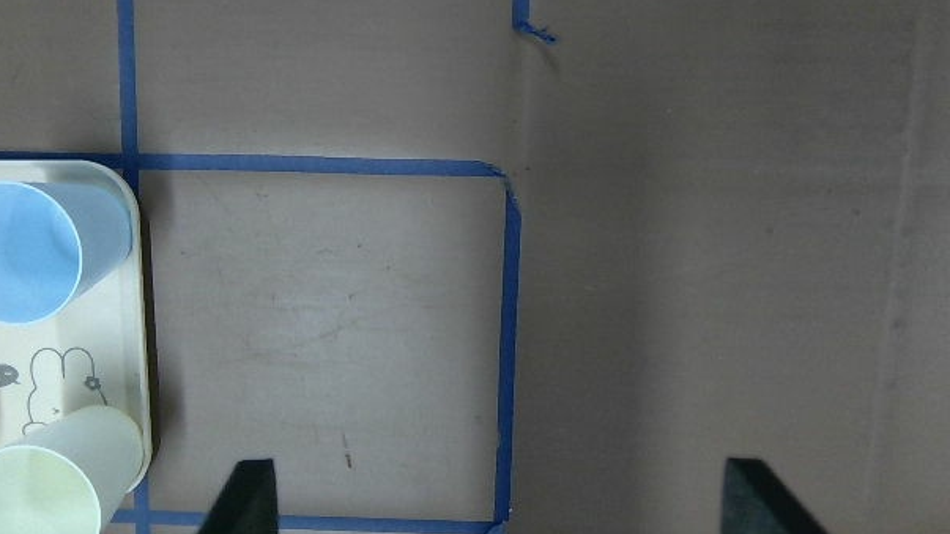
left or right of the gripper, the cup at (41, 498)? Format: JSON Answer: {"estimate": "left"}
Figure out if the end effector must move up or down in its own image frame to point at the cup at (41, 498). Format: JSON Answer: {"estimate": "down"}
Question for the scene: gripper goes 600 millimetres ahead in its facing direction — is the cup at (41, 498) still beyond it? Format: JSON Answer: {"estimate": false}
